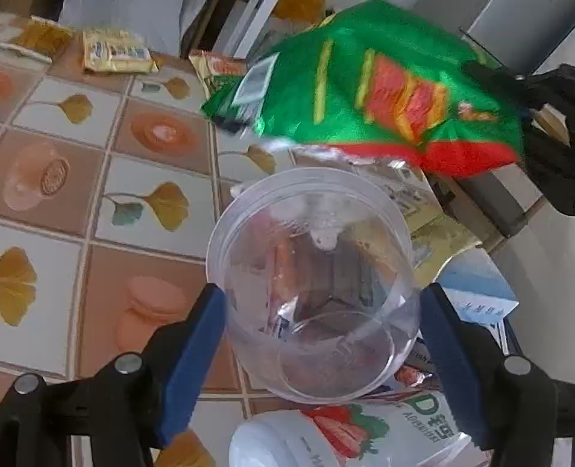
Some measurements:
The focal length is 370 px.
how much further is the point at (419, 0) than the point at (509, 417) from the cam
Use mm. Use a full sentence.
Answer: Relative to the point at (509, 417), the point at (419, 0) is further back by 1730 millimetres.
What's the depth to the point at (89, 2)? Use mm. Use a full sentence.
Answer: The point at (89, 2) has a depth from the camera of 916 millimetres.
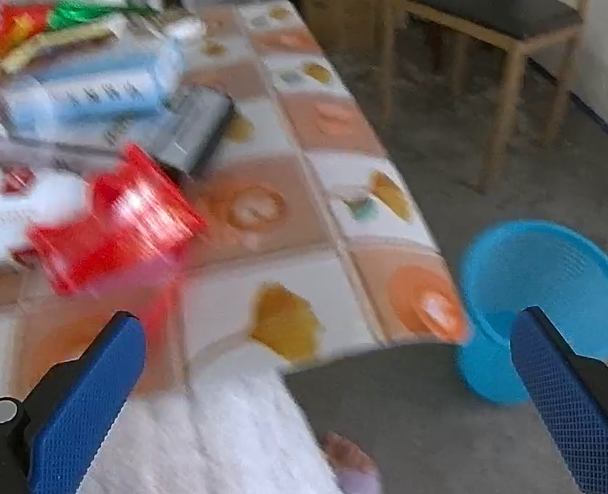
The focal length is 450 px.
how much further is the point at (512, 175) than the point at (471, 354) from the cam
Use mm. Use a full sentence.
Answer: Relative to the point at (471, 354), the point at (512, 175) is further back by 433 millimetres.
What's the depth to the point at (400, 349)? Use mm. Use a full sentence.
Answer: The point at (400, 349) has a depth from the camera of 793 millimetres.
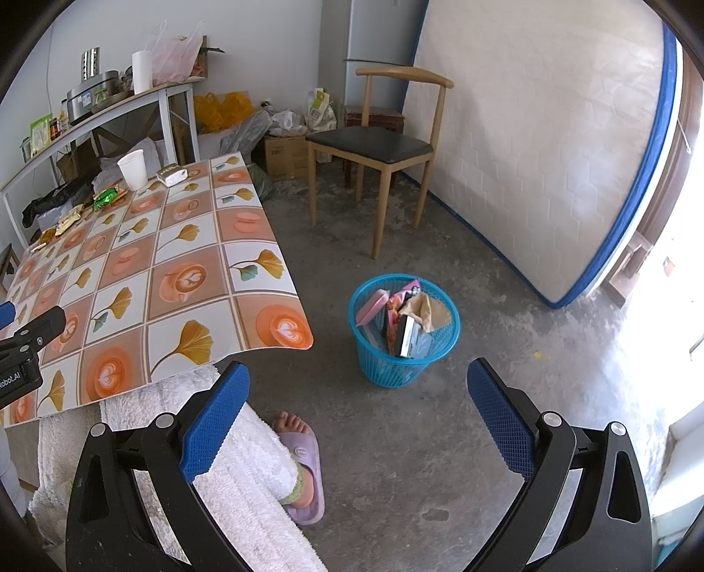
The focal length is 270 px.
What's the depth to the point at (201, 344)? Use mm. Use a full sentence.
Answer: The point at (201, 344) has a depth from the camera of 201 millimetres.
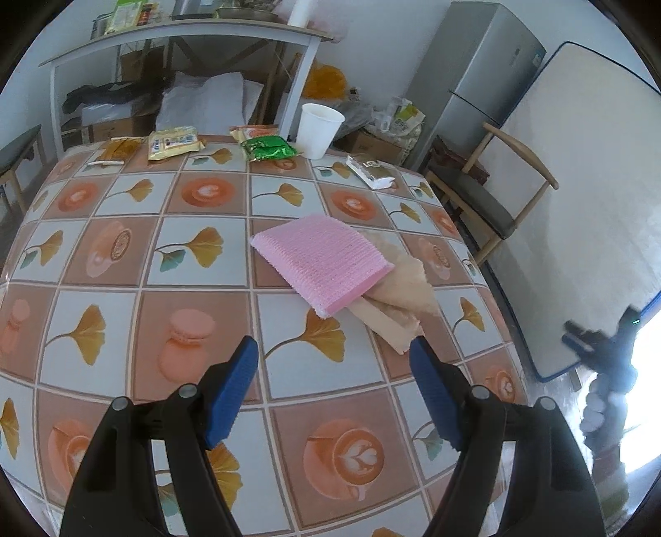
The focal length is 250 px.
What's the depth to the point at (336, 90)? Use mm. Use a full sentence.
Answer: The point at (336, 90) has a depth from the camera of 1302 millimetres.
